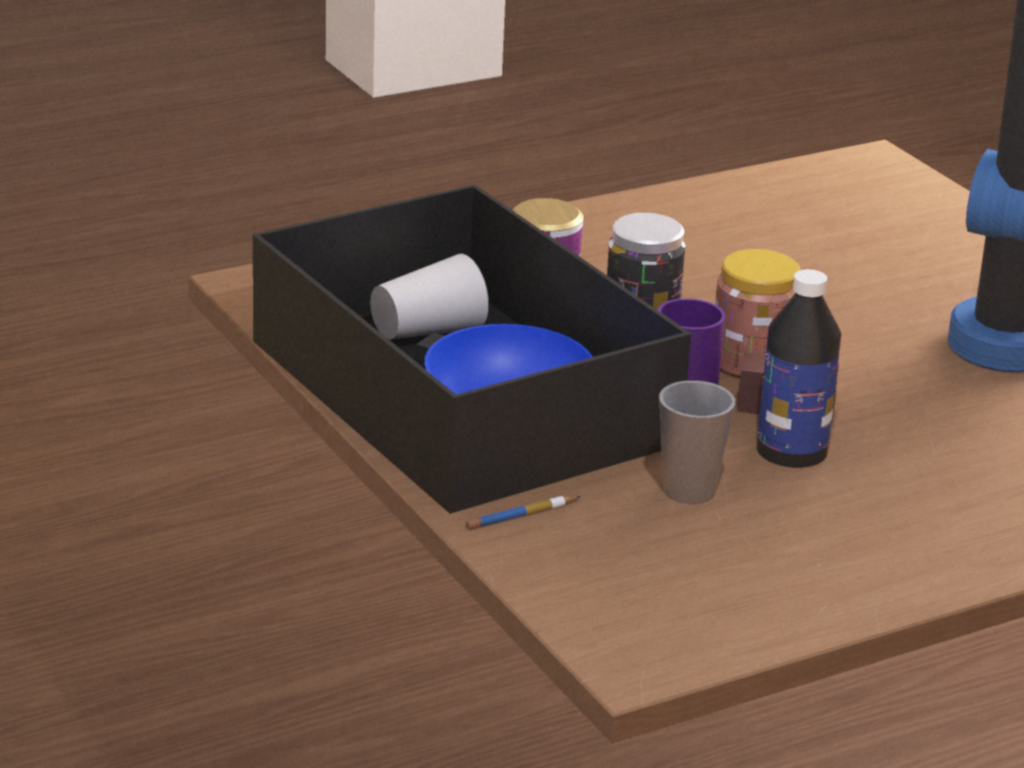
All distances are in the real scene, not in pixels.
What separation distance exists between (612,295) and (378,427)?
10.55 inches

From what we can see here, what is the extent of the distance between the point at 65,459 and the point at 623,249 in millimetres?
1593

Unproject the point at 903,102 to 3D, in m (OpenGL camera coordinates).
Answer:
(0.809, 0.581, -5.320)

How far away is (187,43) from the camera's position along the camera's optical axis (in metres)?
5.44

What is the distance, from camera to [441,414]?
2.30 m

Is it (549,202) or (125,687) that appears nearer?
(549,202)

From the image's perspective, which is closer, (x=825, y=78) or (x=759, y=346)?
(x=759, y=346)

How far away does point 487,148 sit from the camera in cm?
501.9

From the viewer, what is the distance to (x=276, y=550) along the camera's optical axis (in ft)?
12.18

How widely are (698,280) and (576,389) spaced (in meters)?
0.46

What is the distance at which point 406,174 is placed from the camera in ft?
16.06

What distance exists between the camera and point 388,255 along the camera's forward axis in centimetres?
264.7

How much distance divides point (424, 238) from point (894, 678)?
1.17 metres

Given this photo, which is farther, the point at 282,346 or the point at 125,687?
the point at 125,687

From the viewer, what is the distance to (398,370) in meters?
2.35

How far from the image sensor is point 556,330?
2595mm

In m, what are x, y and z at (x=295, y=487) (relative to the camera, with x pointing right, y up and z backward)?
(-0.325, -0.155, -3.868)

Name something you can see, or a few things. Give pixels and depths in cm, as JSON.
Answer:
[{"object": "pen", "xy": [519, 512], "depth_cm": 232.4}]
